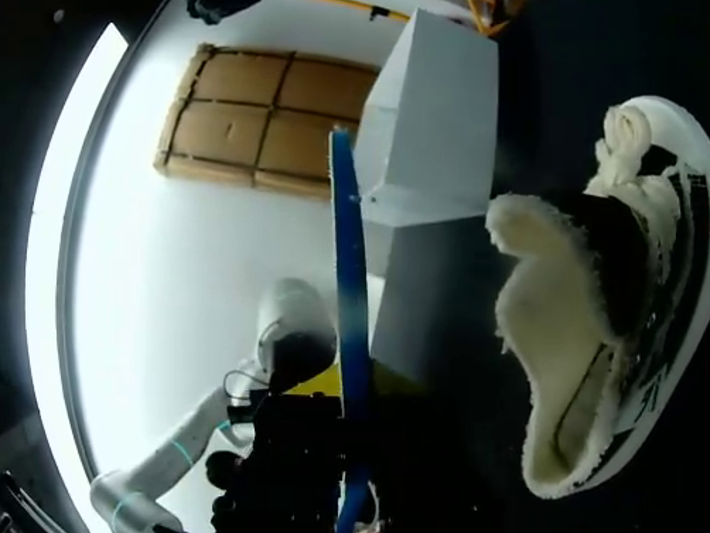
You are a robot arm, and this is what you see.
the surface at column 566, row 403 depth estimate:
15 centimetres
distance from the surface at column 252, row 154 to the surface at column 567, row 405:
151 centimetres
closer to viewer the surface at column 164, row 209 vs the surface at column 567, row 405:
The surface at column 567, row 405
